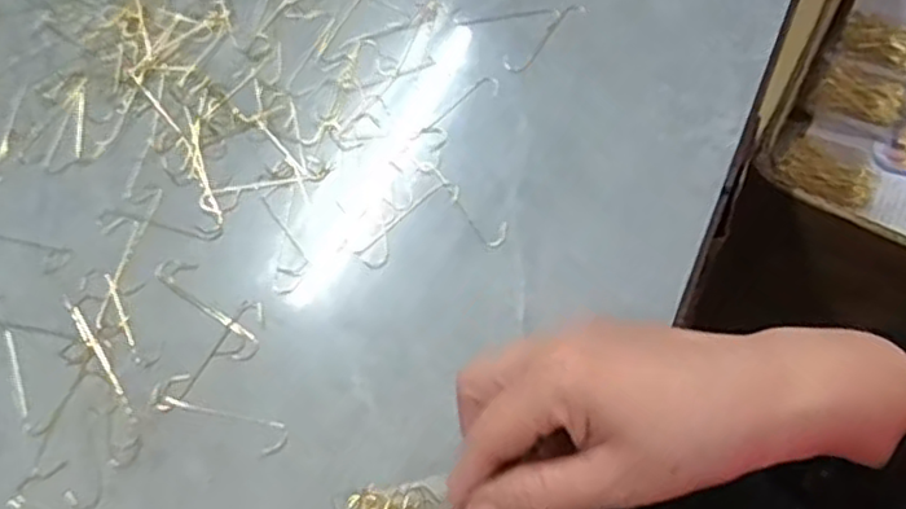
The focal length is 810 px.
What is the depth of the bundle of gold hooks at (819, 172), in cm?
64.9
